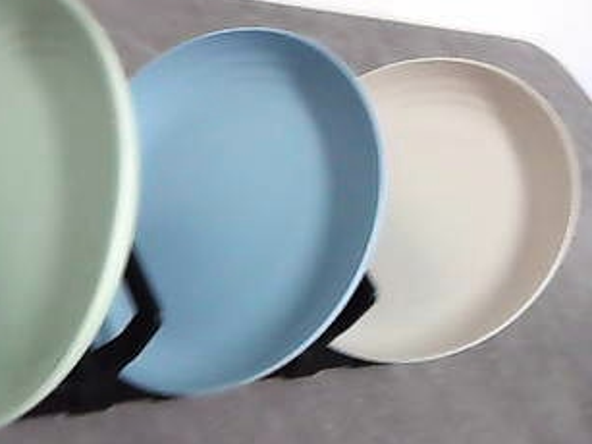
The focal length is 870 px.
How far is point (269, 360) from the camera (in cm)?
42.6
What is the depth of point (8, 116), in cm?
41.8
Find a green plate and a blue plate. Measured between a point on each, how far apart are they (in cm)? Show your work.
Green plate: at (0, 139), depth ~ 42.2 cm
Blue plate: at (263, 172), depth ~ 47.6 cm
Gap in the image plane ~ 13.2 cm
Depth gap = 47.6 - 42.2 = 5.4 cm
Straight-line distance = sqrt(gap in the image plane**2 + depth gap**2) = sqrt(13.2**2 + 5.4**2) = 14.3 cm
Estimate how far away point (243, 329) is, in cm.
45.2
